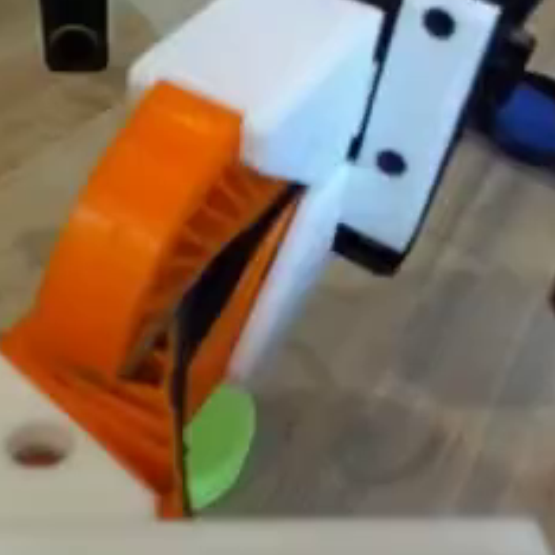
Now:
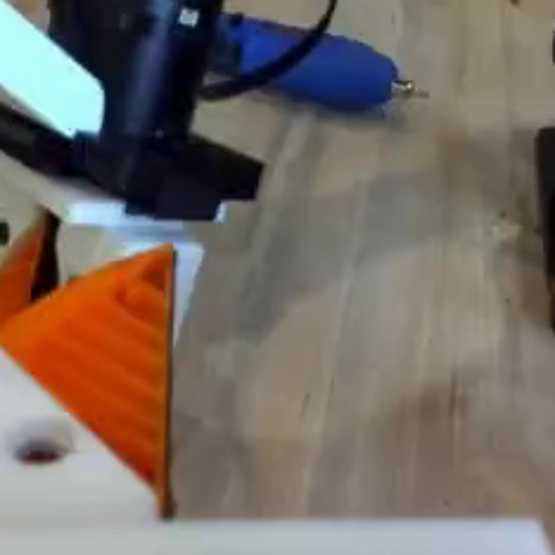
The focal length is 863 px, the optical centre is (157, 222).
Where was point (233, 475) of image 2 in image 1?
[372, 491]
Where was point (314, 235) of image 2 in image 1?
[494, 283]
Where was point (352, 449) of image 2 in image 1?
[497, 499]
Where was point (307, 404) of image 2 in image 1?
[458, 443]
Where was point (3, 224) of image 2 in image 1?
hidden
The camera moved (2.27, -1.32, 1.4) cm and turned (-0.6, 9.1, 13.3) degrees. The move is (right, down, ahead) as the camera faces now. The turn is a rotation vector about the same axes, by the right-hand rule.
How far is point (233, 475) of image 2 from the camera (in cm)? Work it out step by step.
Match in image 1: (372, 491)
Lens distortion: small
Corrected for the turn = (372, 491) rotated by (0.6, -9.1, -13.3) degrees = (284, 434)
Parallax in x = 284 − 233 = 51 px
Pixels from centre = 284 − 157 = 127 px
Depth = (focal length × move right − pixels from centre × move ahead) / parallax = (863 × 2.27 − 127 × 1.4) / 51 = (1959.01 − 177.8) / 51 = 1781.21 / 51 = 34.9 cm
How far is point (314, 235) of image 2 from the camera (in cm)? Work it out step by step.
Match in image 1: (494, 283)
Lens distortion: small
Corrected for the turn = (494, 283) rotated by (0.6, -9.1, -13.3) degrees = (349, 211)
Parallax in x = 349 − 314 = 35 px
Pixels from centre = 349 − 157 = 192 px
Depth = (focal length × move right − pixels from centre × move ahead) / parallax = (863 × 2.27 − 192 × 1.4) / 35 = (1959.01 − 268.8) / 35 = 1690.21 / 35 = 48.3 cm
